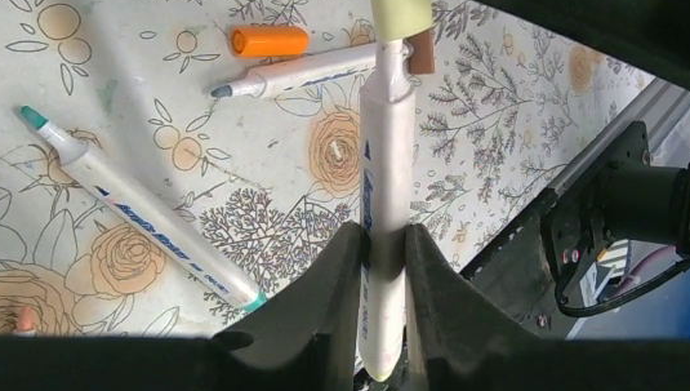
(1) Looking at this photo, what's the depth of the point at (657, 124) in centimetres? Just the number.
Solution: 54.8
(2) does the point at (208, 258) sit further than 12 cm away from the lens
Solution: Yes.
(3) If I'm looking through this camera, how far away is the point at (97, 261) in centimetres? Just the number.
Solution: 19.8
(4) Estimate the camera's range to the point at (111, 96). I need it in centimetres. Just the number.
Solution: 19.5
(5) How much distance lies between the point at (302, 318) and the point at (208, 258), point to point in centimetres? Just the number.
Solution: 13.4
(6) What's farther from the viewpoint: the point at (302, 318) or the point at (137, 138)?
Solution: point at (137, 138)
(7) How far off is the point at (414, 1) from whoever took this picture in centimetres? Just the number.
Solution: 10.6
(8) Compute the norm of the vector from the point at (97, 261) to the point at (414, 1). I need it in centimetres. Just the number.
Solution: 14.7
